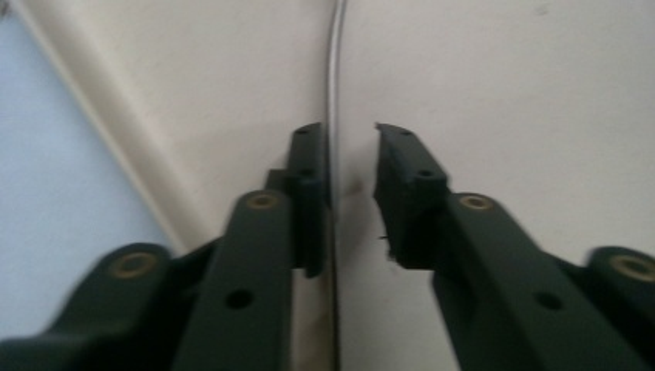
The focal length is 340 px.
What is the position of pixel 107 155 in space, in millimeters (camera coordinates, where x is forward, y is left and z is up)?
(101, 66, 9)

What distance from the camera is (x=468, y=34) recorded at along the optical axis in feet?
0.394

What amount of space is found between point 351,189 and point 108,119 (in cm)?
7.4

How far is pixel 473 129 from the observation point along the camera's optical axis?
0.121 meters

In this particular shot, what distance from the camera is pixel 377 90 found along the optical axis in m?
0.113

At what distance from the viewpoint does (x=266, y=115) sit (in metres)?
0.106

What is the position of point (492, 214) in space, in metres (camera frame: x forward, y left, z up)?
(0.069, -0.034, -0.006)

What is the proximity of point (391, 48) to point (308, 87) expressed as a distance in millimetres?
32

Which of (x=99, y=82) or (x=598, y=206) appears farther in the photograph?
(x=598, y=206)

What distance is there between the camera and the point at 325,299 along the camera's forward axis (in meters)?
0.111

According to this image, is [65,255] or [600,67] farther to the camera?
[600,67]

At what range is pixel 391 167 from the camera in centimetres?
8.4

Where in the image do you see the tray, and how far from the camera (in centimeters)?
(502, 93), 12.4 centimeters

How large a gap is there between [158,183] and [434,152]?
0.090 meters

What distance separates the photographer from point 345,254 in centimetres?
11.2

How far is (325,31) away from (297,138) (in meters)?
0.042

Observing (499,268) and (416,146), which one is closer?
(499,268)

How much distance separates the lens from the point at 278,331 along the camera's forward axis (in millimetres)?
45
